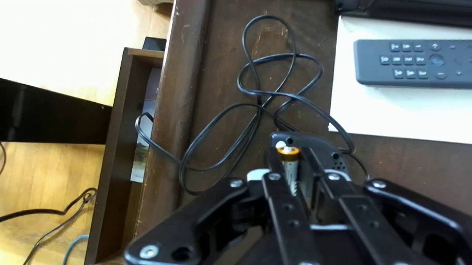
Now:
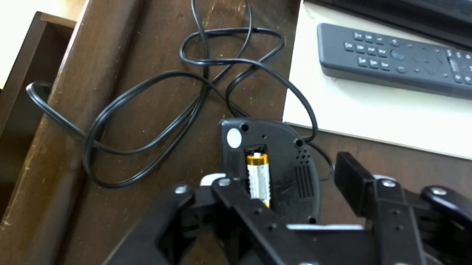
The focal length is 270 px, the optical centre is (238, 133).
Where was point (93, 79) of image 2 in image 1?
[176, 115]
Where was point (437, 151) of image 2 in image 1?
out of view
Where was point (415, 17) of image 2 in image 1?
[460, 15]
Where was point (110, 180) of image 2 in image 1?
[198, 187]
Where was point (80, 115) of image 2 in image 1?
[172, 144]
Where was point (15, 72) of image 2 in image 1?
[117, 99]
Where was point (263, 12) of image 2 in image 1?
[304, 32]
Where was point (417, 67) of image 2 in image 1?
[459, 70]
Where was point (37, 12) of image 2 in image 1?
[124, 48]
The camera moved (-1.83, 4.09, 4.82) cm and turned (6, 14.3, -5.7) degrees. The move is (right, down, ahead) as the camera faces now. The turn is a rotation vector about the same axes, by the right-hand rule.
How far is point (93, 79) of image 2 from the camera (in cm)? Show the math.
Match in image 1: (176, 115)
Lens distortion: small
With the camera's turn undone = (176, 115) rotated by (-6, -14.3, 5.7) degrees = (100, 133)
Shift in y = 133 - 79 = 54 px
Pixels from centre = 133 - 133 = 0 px
Depth = (focal length * move down - pixels from centre * move ahead) / shift = (270 * 4.09 - 0 * 4.82) / 54 = (1104.3 - 0) / 54 = 1104.3 / 54 = 20.4 cm
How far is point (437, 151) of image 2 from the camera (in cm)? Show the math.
Match in image 1: out of view, so can't triangulate
Depth ≈ 23.7 cm
